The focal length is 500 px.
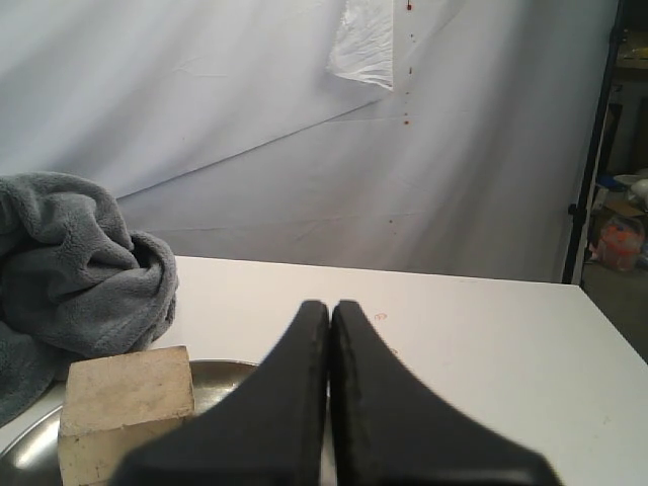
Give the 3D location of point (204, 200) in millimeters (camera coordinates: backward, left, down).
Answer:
(-1237, 295, -54)

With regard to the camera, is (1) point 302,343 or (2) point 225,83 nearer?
(1) point 302,343

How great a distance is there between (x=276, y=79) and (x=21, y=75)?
0.56 meters

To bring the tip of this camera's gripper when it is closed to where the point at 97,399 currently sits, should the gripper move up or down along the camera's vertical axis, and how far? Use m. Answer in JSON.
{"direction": "down", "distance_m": 0.079}

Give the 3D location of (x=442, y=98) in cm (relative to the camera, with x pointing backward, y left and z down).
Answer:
(-119.2, -28.5, -29.5)

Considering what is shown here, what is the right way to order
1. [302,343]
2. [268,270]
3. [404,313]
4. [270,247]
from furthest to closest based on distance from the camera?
[270,247]
[268,270]
[404,313]
[302,343]

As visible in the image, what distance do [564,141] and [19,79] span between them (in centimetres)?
127.0

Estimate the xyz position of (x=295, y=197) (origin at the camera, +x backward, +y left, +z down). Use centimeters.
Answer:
(-124.5, 7.0, -6.2)

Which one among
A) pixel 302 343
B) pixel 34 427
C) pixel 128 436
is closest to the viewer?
pixel 302 343

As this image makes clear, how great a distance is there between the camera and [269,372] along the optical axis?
0.08 meters

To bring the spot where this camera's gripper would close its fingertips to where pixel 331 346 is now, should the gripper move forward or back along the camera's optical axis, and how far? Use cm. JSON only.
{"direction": "back", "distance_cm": 1.9}

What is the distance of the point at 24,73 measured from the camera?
1.11 metres

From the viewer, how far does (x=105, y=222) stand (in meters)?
0.45

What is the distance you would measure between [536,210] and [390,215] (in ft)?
1.22

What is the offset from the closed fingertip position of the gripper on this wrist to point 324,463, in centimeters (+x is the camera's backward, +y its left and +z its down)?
(-25.8, 0.1, 14.7)

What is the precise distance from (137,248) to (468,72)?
3.046 feet

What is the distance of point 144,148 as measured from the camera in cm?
118.3

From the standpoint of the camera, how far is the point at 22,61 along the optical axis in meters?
1.10

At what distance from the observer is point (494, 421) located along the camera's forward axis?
443mm

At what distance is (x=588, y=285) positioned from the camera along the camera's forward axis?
275.8cm

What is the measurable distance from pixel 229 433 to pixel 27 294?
0.47 m

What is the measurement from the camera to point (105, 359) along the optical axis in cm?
36.3

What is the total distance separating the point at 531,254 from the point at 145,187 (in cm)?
99.6

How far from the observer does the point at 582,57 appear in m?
1.17

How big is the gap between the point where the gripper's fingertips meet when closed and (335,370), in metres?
0.02

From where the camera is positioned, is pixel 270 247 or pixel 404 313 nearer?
pixel 404 313

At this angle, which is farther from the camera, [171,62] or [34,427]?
[171,62]
